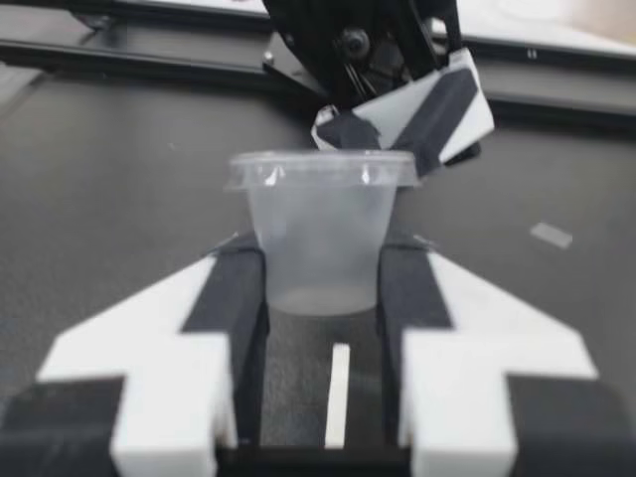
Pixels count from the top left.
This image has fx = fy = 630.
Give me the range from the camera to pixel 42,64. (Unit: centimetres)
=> 65.4cm
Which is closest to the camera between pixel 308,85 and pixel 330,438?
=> pixel 330,438
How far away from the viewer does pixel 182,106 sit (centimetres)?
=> 59.0cm
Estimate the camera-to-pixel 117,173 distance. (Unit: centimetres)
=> 48.3cm
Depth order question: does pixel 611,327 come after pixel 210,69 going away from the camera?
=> nope
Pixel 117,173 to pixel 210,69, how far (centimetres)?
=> 19.8cm
